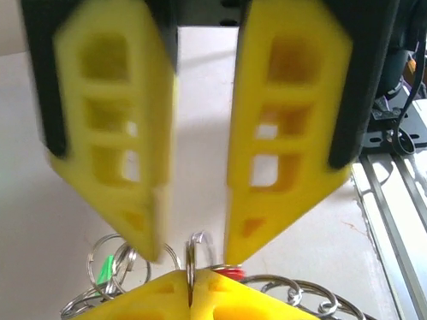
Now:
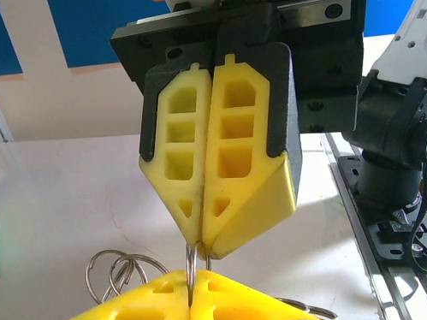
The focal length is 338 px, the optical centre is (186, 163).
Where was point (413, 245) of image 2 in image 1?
[393, 132]
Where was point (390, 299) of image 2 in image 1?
[368, 186]
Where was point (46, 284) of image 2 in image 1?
[36, 205]
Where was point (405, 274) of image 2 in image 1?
[383, 160]
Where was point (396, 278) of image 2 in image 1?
[374, 165]
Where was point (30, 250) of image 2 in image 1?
[13, 174]
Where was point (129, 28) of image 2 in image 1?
moved
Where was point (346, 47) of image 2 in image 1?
moved
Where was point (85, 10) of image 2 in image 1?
out of view
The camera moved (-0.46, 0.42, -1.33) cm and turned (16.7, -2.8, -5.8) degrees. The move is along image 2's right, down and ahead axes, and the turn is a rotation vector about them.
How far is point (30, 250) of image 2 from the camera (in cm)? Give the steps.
Match in image 1: (13, 174)
Lens distortion: small
With the camera's turn undone = (13, 174) rotated by (-16.7, 2.8, 5.8) degrees = (21, 257)
Parallax in x = 21 − 30 = -9 px, too small to triangulate
Estimated depth ≈ 42.5 cm
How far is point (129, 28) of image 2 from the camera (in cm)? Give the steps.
Match in image 1: it moved, so can't triangulate
Estimated depth ≈ 14.4 cm
